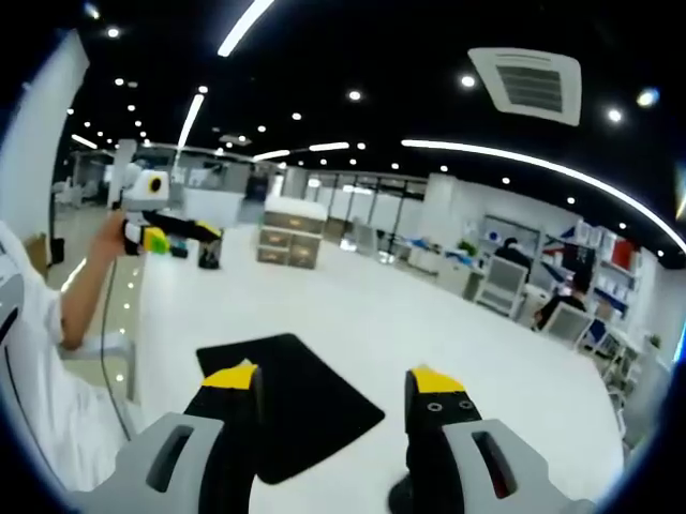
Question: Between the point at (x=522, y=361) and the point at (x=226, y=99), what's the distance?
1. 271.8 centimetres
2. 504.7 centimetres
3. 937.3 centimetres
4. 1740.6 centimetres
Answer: 2

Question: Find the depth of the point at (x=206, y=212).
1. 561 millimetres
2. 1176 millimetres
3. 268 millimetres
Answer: 2

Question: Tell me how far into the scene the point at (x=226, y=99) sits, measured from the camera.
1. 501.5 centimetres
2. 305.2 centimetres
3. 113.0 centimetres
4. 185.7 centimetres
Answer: 2

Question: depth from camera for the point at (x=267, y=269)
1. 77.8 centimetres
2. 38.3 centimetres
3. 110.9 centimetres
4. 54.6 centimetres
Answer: 1

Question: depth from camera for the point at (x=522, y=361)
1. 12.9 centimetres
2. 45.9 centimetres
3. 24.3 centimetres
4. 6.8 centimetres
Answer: 2

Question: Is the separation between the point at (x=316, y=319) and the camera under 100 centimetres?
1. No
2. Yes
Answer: 2

